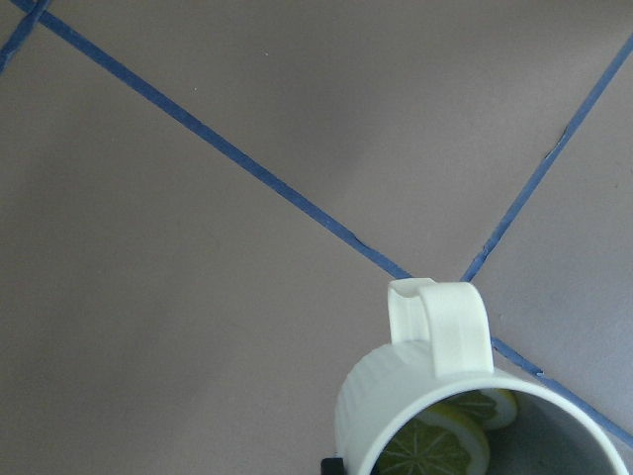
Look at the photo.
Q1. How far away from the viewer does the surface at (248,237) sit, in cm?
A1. 37.6 cm

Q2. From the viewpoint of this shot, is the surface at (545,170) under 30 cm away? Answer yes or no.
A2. no

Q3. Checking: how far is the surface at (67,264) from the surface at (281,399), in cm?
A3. 20.5 cm

